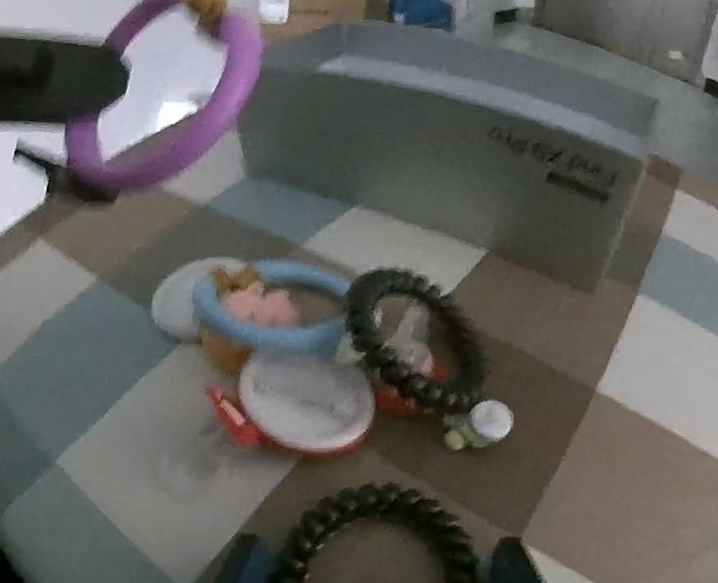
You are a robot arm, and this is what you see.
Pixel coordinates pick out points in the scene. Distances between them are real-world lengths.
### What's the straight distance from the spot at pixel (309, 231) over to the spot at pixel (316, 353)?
8.5 cm

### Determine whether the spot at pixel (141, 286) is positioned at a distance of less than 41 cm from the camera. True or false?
true

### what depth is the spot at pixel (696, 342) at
17.1 cm

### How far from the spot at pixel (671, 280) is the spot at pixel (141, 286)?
22.7 cm

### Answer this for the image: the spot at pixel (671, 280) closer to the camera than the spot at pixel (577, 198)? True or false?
false

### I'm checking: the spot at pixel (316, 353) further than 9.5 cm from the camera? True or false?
true

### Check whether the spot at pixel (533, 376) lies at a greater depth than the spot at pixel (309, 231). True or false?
false

